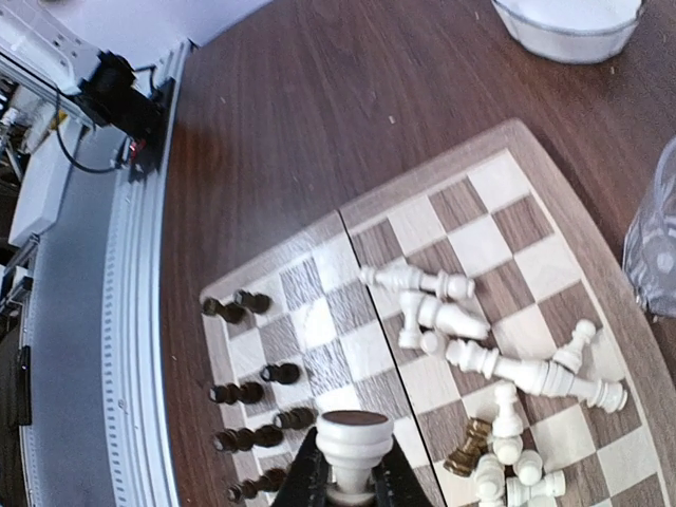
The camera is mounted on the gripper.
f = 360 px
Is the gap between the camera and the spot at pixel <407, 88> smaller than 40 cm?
Yes
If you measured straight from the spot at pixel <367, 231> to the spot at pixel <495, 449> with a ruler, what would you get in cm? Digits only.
15.5
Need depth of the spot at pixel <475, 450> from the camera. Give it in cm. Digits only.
15.9
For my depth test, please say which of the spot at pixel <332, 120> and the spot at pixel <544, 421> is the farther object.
spot at pixel <332, 120>
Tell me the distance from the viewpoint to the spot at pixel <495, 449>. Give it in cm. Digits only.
15.3
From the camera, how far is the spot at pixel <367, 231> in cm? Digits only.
23.7
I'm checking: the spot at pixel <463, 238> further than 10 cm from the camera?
Yes
